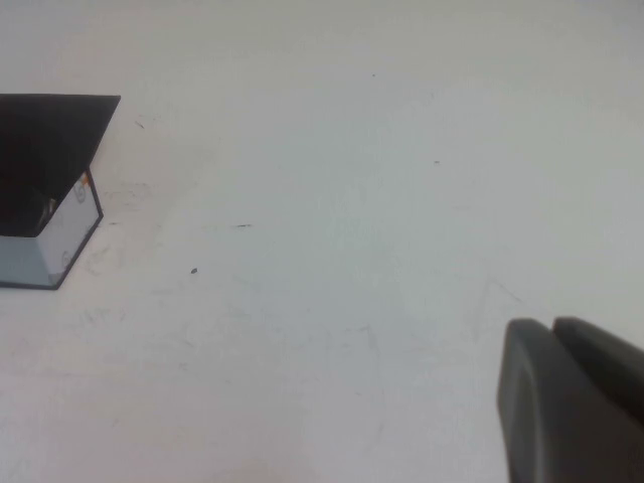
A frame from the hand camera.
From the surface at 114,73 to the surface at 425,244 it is 33.5 cm.
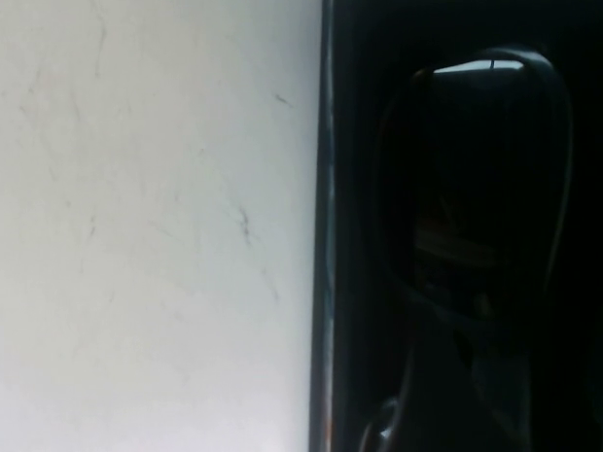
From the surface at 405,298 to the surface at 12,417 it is 11.8 cm.
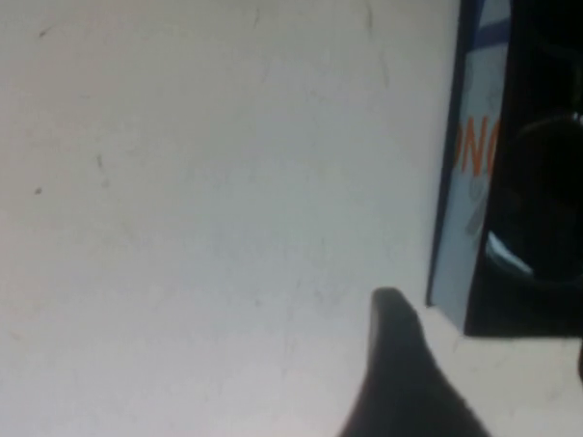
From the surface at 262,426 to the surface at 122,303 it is 7.7 cm.
